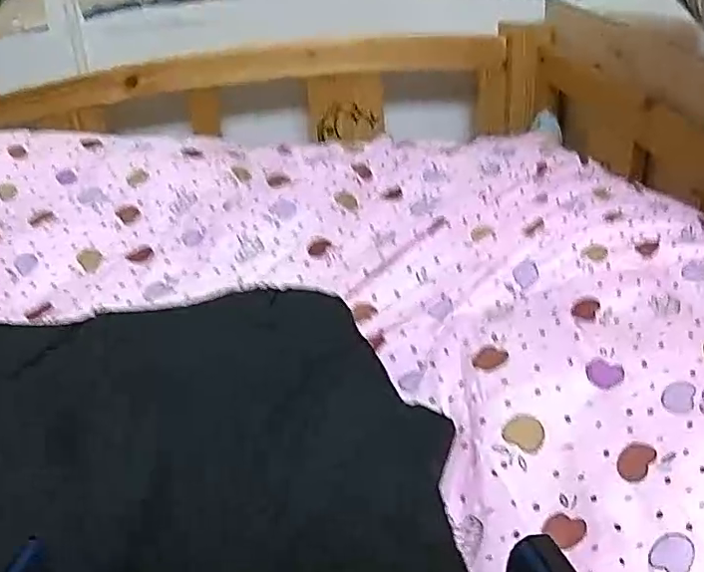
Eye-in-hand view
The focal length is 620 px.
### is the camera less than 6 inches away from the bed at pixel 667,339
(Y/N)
N

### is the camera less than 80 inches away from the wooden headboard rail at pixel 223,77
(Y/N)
Y

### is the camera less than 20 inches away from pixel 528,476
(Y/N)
Y

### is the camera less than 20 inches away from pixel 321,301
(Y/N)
Y

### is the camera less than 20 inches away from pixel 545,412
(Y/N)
Y

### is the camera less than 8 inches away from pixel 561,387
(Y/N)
N

